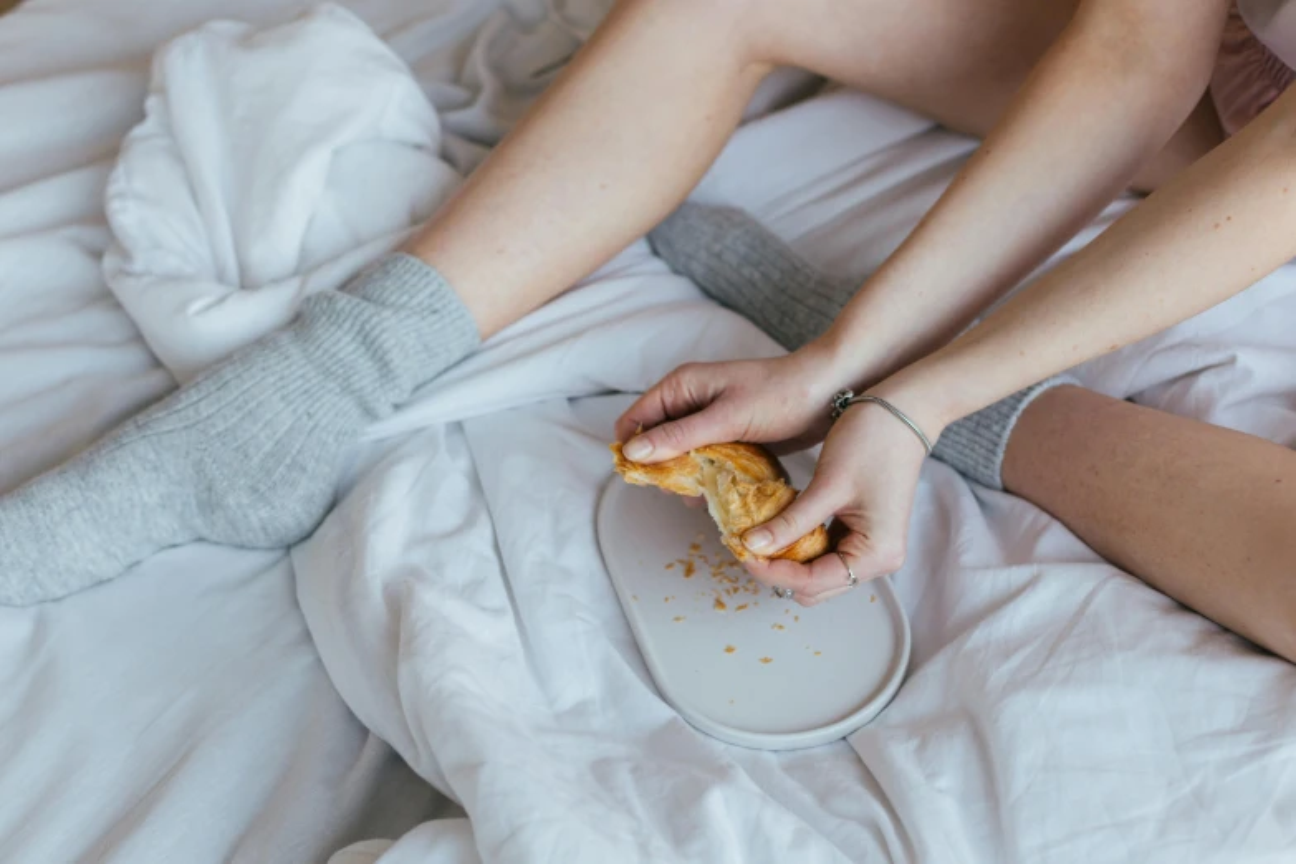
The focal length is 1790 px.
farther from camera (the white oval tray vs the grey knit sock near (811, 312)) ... The grey knit sock.
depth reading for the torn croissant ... 94.8 cm.
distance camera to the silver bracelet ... 95.9 cm.
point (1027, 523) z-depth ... 101.5 cm.
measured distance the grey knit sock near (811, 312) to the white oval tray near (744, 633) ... 24.3 cm.
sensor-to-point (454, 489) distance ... 103.6 cm.
